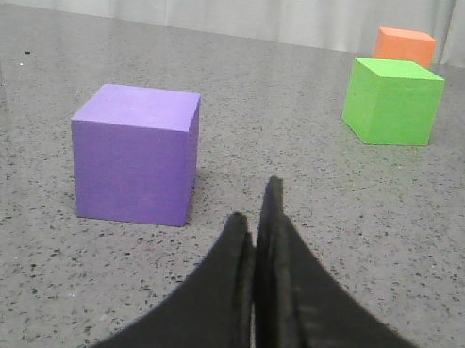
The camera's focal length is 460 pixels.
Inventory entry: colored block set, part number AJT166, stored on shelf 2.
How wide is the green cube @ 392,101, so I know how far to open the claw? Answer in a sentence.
To fit around the green cube @ 392,101, the fingers should spread 8.2 centimeters.

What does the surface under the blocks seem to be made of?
It looks like speckled gray stone, perhaps granite.

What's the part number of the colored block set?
AJT166

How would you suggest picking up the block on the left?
Grip it gently by two opposite sides

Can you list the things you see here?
Three colored blocks, a speckled surface, dark gripper

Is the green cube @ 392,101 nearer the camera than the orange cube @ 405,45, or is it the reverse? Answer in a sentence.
For the green cube @ 392,101 versus the orange cube @ 405,45, closer to the camera is the green cube.

